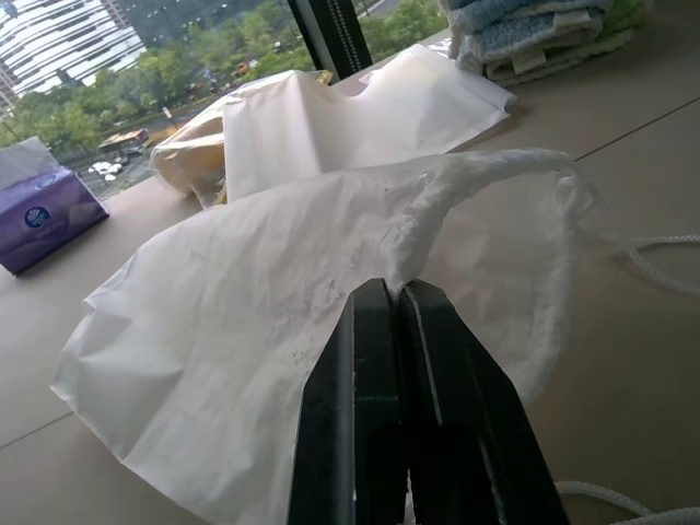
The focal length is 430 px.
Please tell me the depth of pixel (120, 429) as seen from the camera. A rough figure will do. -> about 19 cm
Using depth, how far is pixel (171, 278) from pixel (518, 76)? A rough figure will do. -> about 32 cm
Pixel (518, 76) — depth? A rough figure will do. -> about 36 cm
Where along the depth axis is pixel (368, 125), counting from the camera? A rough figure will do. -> about 41 cm
